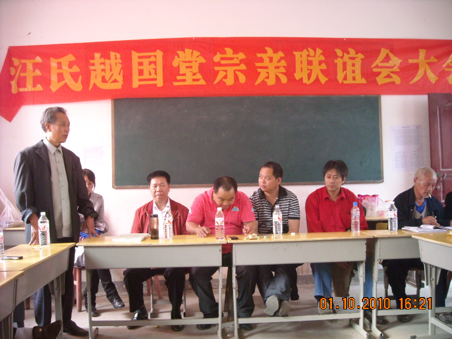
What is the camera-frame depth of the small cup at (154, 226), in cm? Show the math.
Edge pixels: (153, 214), (154, 239)
Actual size across the view ≈ 19.0 cm
Size in the image = sqrt((154 - 153)^2 + (239 - 214)^2) = 25 px
Focal length ≈ 460 px
Depth = focal length * actual size / size in the image = 460 * 19.0 / 25 = 349.6 cm
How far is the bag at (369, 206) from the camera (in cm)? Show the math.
Edge pixels: (366, 194), (366, 216)
Actual size across the view ≈ 23.0 cm
Size in the image = 216 - 194 = 22 px
Depth = focal length * actual size / size in the image = 460 * 23.0 / 22 = 480.9 cm
